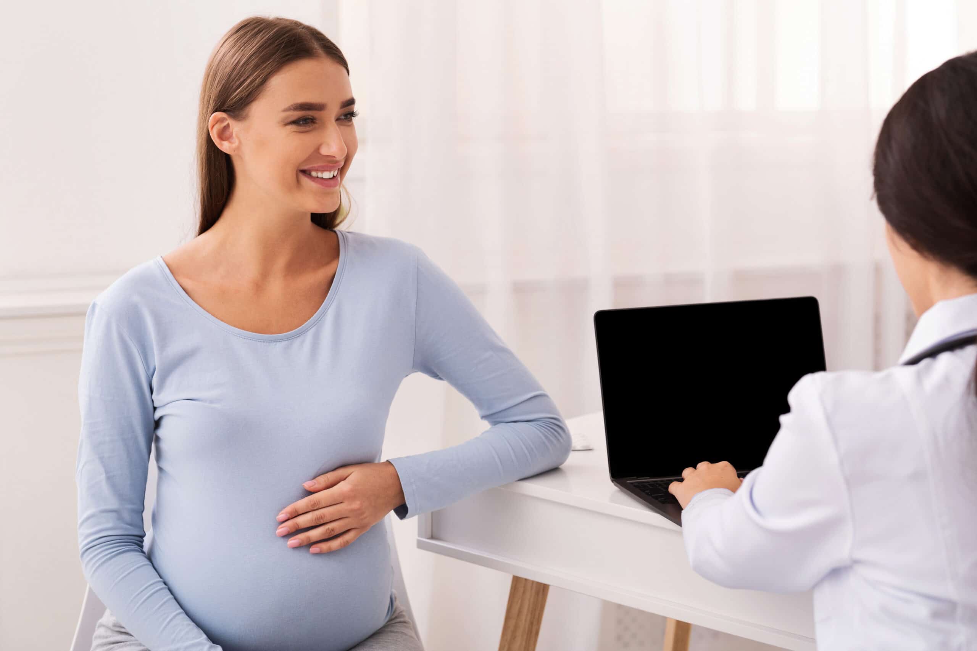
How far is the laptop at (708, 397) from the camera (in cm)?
316.2
